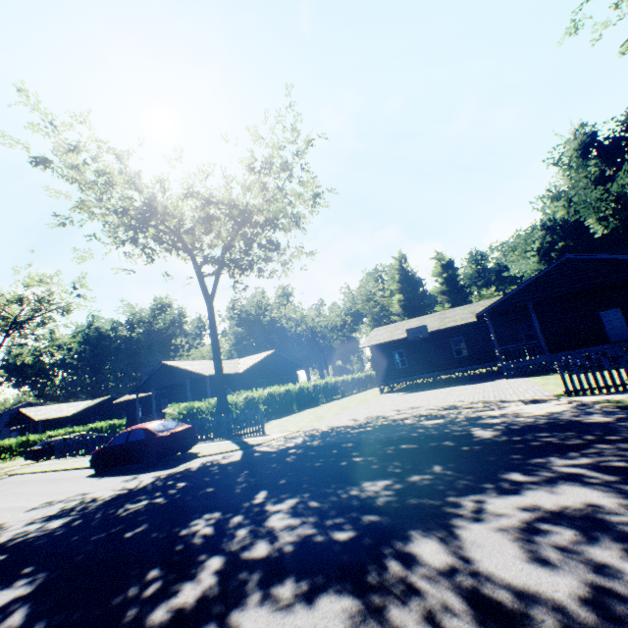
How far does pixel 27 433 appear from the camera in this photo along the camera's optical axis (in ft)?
198

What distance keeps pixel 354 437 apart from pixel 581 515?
7181 mm

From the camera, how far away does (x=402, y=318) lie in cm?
6209

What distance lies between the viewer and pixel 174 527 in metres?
5.40

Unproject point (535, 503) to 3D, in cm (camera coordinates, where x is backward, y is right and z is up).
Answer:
(-388, 273, -234)

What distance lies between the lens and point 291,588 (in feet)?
10.3

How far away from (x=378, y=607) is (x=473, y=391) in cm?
1688

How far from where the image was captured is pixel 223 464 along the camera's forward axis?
996cm

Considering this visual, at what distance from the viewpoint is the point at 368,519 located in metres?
4.32

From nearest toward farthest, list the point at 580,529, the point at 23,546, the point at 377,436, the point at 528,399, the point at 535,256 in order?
the point at 580,529, the point at 23,546, the point at 377,436, the point at 528,399, the point at 535,256

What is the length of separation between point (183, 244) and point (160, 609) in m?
22.8

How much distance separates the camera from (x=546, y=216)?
3525 cm

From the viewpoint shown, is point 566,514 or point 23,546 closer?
point 566,514

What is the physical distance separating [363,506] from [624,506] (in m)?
3.08

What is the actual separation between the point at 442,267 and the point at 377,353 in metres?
41.9

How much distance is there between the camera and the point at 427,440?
808 cm

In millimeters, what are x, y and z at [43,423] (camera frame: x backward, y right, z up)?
(-56094, -48293, -19545)

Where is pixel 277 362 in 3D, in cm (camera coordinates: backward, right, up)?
(-3753, -440, -581)

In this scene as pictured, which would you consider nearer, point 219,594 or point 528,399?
point 219,594

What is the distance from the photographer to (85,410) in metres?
52.3

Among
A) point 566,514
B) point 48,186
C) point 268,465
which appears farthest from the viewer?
point 48,186

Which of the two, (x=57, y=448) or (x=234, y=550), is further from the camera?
(x=57, y=448)

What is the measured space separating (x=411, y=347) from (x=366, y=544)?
25.6 meters
